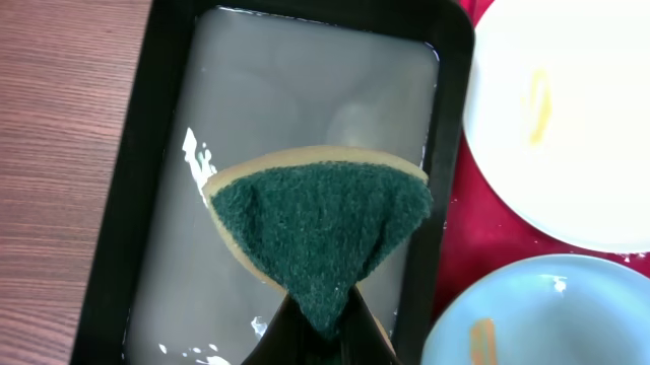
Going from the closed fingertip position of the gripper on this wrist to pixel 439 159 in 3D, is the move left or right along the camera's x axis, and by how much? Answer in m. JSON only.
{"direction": "right", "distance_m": 0.070}

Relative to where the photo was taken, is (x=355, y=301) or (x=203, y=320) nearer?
(x=355, y=301)

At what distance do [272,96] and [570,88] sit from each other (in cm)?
19.9

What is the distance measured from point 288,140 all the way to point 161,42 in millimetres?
98

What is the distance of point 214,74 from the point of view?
0.23 meters

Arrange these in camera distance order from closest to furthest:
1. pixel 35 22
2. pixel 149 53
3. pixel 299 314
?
pixel 299 314 → pixel 149 53 → pixel 35 22

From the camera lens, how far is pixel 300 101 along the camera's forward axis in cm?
22.3

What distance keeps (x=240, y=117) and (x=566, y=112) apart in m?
0.22

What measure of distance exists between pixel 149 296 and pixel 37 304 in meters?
0.08

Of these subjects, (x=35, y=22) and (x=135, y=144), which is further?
(x=35, y=22)

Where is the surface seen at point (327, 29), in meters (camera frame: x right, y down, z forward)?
(0.001, -0.105, 0.225)

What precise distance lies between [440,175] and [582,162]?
0.10 metres

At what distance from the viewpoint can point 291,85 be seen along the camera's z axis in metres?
0.22

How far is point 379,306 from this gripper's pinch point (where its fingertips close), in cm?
13.1

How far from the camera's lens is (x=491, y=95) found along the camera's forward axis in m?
0.22

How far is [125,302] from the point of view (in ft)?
0.69

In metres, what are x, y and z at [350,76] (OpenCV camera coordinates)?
(0.017, -0.072, 0.223)

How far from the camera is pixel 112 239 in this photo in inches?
7.47

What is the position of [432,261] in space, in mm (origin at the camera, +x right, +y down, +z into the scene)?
(60, 44, 185)

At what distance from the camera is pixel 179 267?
219 millimetres

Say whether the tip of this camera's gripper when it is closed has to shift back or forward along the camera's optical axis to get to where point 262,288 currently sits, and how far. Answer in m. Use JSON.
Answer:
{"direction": "forward", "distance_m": 0.121}

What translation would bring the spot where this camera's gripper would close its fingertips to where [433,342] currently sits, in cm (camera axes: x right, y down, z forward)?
(6.6, 6.3, 10.4)

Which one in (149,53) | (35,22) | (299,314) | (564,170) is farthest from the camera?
(35,22)

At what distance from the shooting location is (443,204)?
0.18 m

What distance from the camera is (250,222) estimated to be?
0.269 ft

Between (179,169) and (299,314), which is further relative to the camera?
(179,169)

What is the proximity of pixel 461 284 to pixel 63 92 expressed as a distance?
305 mm
